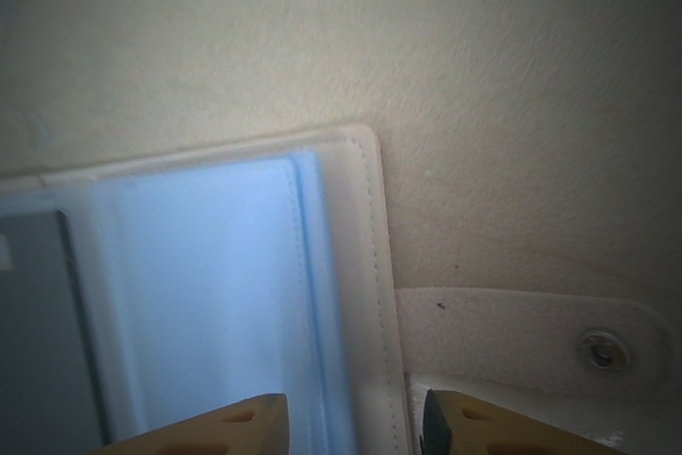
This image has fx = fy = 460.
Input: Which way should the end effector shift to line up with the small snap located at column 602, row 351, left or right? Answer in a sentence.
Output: The small snap located at column 602, row 351 is positioned to the gripper's right.
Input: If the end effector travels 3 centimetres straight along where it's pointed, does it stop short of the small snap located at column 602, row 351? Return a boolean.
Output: False
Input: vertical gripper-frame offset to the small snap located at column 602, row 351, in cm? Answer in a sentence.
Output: In the tool frame, the up-or-down offset from the tool line to the small snap located at column 602, row 351 is 0.3 centimetres up.
